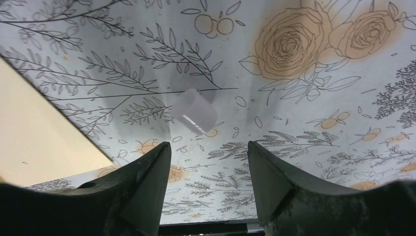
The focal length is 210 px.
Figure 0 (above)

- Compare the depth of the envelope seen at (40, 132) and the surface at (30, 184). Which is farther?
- The surface at (30, 184), I'd say.
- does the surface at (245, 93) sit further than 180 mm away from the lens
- no
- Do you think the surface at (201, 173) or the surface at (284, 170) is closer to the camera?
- The surface at (284, 170) is nearer.
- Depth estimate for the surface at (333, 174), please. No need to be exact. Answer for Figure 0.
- 215 mm.
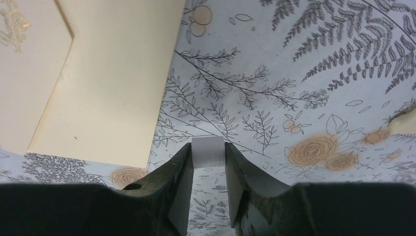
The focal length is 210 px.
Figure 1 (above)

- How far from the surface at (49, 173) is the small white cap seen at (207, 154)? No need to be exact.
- Looks like 158 mm.
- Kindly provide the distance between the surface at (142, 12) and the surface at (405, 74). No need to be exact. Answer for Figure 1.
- It's about 173 mm.
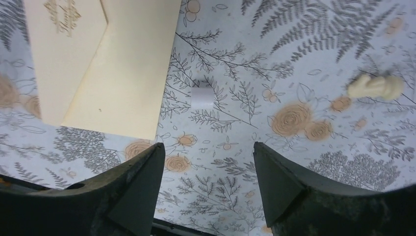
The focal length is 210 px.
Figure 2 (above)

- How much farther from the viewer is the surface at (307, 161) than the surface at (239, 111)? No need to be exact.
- It's 52 mm farther away.
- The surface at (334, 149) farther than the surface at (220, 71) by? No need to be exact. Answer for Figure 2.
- Roughly 70 mm farther from the camera.
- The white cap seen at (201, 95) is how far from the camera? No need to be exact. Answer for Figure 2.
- The depth is 203 mm.
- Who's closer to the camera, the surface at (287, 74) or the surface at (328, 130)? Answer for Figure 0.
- The closer one is the surface at (287, 74).
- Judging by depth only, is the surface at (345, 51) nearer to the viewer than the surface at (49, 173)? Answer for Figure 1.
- yes
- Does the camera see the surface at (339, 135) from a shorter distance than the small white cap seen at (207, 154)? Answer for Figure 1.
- no
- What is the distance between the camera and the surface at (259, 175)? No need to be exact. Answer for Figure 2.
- Somewhere near 134 mm.
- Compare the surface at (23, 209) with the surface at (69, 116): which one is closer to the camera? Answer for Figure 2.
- That's the surface at (23, 209).
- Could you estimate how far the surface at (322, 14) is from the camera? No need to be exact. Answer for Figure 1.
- 114 mm or so.
